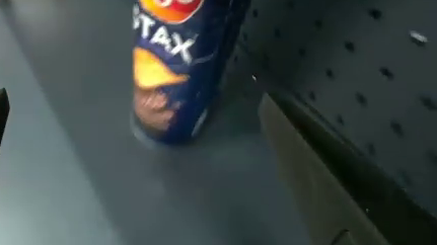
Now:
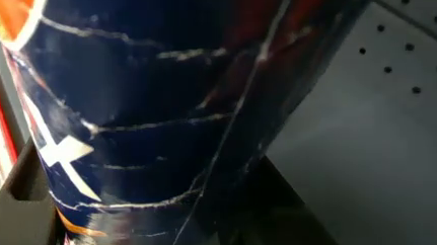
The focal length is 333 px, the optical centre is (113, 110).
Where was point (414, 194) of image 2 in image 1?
[275, 228]
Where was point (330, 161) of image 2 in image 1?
[209, 198]
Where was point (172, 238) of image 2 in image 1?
on the gripper
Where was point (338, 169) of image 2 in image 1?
[214, 206]
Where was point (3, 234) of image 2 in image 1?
on the gripper
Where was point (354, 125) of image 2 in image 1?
[236, 162]
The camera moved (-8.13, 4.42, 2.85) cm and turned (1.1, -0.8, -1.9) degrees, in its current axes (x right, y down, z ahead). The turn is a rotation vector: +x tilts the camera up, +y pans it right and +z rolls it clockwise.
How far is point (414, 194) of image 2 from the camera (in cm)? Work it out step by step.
In image 1: (275, 228)
Lens distortion: small
Without the rotation = (275, 228) rotated by (-1.1, 0.8, 1.9) degrees = (278, 242)
Shift in x = 278 − 414 = -136 px
Pixels from centre = 278 − 113 = 165 px
Depth = (focal length × move right − pixels from centre × move ahead) ÷ shift = (333 × (-8.13) − 165 × 2.85) ÷ (-136) = (-2707.29 − 470.25) ÷ (-136) = -3177.54 ÷ (-136) = 23.4 cm
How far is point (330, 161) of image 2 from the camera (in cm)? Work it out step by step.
In image 1: (209, 198)
Lens distortion: small
Without the rotation = (209, 198) rotated by (-1.1, 0.8, 1.9) degrees = (211, 209)
Shift in x = 211 − 330 = -119 px
Pixels from centre = 211 − 113 = 98 px
Depth = (focal length × move right − pixels from centre × move ahead) ÷ shift = (333 × (-8.13) − 98 × 2.85) ÷ (-119) = (-2707.29 − 279.3) ÷ (-119) = -2986.59 ÷ (-119) = 25.1 cm
